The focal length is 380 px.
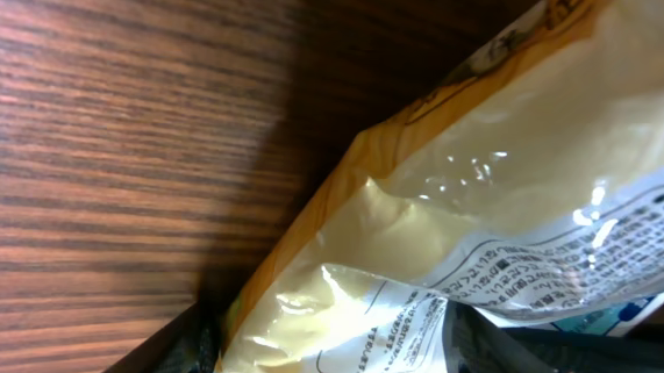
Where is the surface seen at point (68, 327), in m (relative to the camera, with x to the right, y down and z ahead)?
(-0.061, 0.033, 0.086)

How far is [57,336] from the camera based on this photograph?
0.087 m

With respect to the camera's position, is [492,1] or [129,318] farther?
[129,318]

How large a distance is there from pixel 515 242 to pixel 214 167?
0.174ft

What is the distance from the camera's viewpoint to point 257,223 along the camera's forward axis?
8.1 centimetres

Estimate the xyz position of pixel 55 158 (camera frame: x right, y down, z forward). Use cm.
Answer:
(-4.3, -0.4, 5.8)

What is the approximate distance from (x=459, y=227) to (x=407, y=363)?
0.052 metres

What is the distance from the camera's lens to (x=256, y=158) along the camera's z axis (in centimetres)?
6.9

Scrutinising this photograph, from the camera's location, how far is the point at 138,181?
65 millimetres

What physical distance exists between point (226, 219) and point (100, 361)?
0.061m

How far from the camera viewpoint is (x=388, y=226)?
6.1 centimetres

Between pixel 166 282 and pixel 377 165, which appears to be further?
pixel 166 282

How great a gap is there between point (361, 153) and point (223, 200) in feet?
0.095

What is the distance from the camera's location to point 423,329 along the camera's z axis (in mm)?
91

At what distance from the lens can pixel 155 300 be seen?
0.088 m

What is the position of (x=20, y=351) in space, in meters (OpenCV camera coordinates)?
(-0.073, 0.039, 0.087)

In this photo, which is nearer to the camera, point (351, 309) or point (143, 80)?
point (143, 80)

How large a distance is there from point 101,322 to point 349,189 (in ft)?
0.231

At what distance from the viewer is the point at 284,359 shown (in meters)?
0.082

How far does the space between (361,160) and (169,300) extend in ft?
0.197

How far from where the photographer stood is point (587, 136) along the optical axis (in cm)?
5.1
